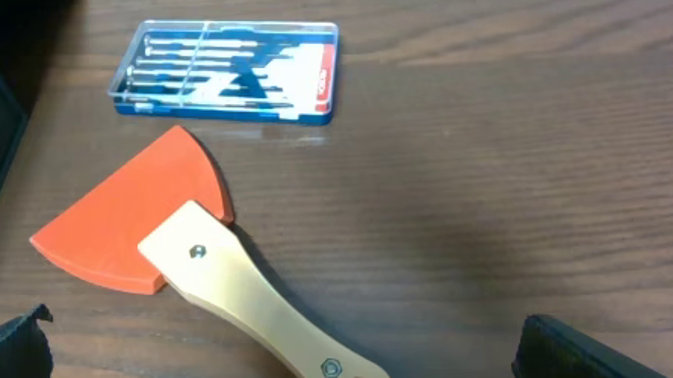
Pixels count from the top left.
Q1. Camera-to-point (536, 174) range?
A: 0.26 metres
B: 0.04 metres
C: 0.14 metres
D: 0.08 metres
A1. A: 0.26 metres

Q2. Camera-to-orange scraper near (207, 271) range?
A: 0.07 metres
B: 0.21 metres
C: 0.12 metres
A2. B: 0.21 metres

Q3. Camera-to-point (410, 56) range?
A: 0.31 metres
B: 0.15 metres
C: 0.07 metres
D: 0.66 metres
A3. A: 0.31 metres

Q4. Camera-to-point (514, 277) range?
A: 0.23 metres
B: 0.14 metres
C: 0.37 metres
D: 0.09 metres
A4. A: 0.23 metres

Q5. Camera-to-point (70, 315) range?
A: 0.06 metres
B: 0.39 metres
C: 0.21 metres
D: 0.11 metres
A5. C: 0.21 metres

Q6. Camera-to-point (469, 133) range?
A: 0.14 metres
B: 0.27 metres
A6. B: 0.27 metres

